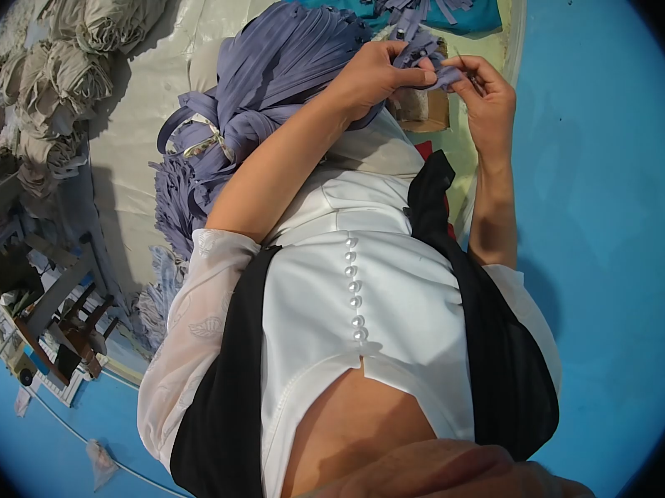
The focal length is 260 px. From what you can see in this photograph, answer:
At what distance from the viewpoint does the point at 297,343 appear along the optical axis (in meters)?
0.176

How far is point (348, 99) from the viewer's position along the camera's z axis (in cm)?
22.8

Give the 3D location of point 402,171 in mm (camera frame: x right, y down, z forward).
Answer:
(107, -118, 367)

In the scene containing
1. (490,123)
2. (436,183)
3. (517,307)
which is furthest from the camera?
(436,183)

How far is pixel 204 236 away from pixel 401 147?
303 millimetres

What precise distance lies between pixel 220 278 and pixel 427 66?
12.99 inches

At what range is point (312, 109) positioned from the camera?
23.7 cm

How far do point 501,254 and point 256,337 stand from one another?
0.335m

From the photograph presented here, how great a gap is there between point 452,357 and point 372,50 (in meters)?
0.303

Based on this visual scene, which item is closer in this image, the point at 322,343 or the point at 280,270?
the point at 322,343

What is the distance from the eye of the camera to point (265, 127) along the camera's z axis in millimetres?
276

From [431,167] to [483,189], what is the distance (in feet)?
0.379

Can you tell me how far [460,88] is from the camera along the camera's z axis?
21.8cm

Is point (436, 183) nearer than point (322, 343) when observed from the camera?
No

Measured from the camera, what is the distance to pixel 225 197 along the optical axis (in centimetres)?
27.5

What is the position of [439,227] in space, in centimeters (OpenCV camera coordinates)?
(15.4, -3.0, 34.4)

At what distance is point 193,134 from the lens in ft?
1.002

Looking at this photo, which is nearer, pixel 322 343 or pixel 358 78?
pixel 322 343

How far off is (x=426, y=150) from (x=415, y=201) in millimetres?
211

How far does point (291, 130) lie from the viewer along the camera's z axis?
0.801ft

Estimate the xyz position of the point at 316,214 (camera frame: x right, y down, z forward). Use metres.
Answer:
(-0.019, -0.043, 0.314)

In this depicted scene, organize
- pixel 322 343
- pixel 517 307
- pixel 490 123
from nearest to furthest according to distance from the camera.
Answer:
pixel 322 343, pixel 490 123, pixel 517 307

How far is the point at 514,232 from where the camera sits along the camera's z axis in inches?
11.56
